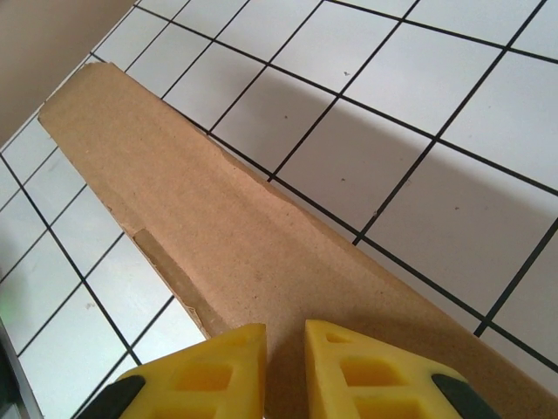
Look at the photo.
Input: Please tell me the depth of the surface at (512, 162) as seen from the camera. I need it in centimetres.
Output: 24.9 cm
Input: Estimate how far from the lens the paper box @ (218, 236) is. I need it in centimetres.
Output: 12.9 cm
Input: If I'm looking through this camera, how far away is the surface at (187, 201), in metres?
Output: 0.138 m
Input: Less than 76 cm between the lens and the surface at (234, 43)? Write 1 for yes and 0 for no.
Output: 1
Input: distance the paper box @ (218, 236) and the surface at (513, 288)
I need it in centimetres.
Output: 20.0 cm
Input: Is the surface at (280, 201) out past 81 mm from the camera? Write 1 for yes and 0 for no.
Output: 1
